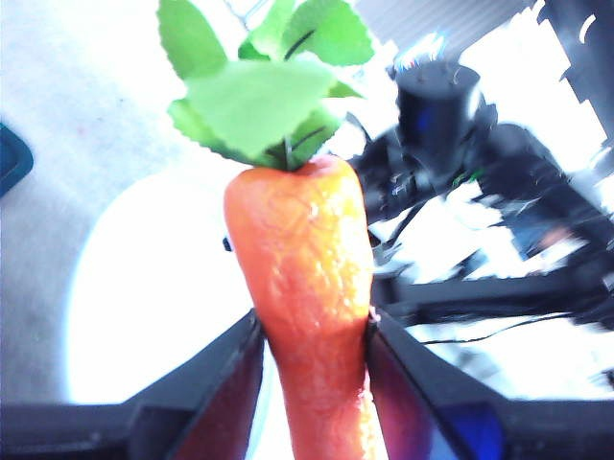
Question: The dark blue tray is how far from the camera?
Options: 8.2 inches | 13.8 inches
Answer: 13.8 inches

